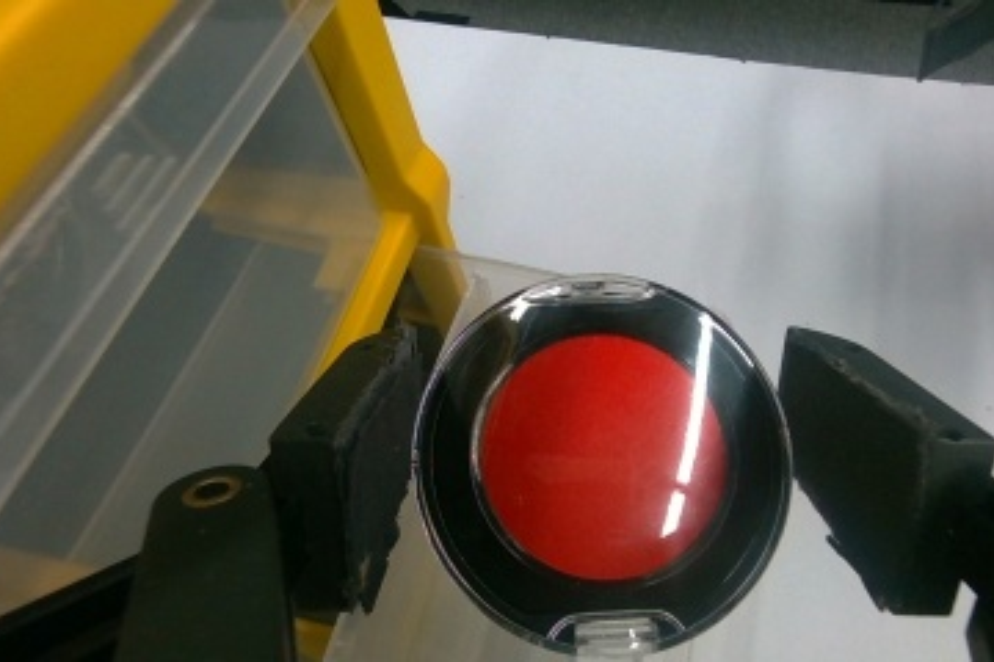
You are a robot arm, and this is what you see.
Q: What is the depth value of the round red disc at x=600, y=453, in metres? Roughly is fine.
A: It's roughly 0.08 metres from the lens.
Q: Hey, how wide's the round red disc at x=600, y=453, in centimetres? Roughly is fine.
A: It measures about 3 centimetres.
